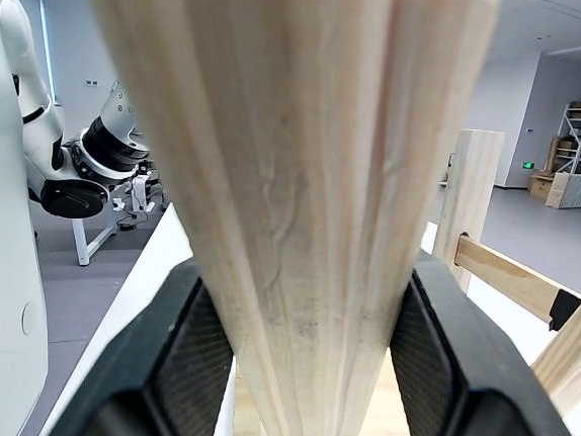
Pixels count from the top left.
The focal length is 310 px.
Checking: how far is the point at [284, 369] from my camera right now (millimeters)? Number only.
77
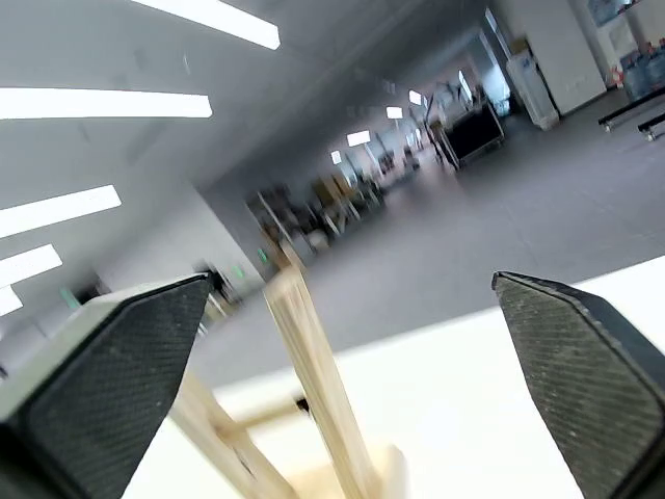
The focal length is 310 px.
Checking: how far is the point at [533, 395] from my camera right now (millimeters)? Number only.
86
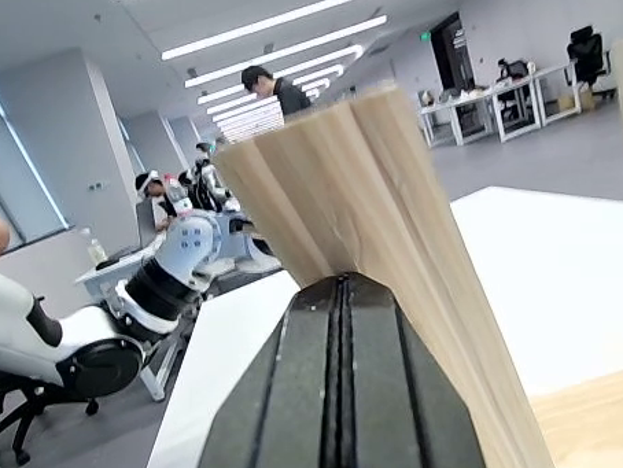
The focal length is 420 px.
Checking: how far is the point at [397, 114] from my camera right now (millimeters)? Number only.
103
